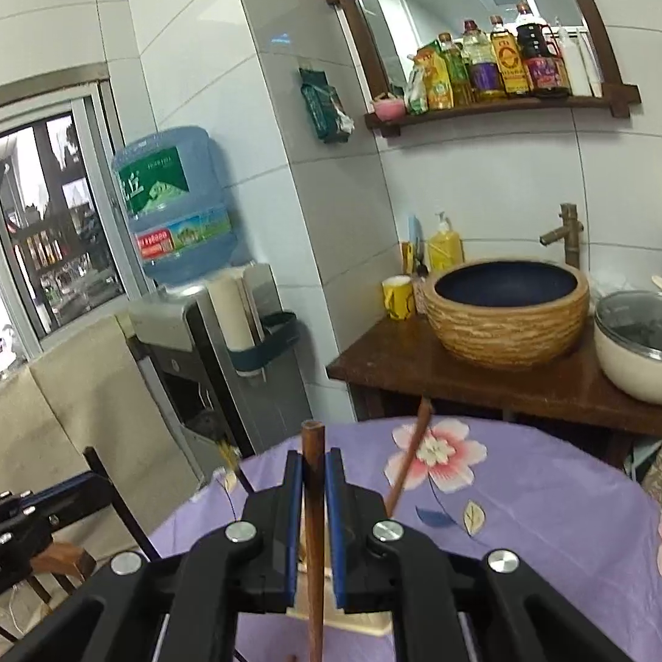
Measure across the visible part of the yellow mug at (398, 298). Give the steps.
Physical size ≈ 12.5 cm
Edges: (396, 276), (401, 320)
Apparent size = √((401 − 396)² + (320 − 276)²) = 44 px
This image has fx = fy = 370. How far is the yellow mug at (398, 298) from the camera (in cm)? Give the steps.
Depth = focal length × physical size ÷ apparent size = 370 × 12.5 ÷ 44 = 105.1 cm
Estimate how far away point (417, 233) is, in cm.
104.3
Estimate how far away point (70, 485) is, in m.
0.153
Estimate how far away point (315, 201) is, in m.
0.826
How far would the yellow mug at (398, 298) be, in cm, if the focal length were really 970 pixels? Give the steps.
Depth = focal length × physical size ÷ apparent size = 970 × 12.5 ÷ 44 = 275.6 cm
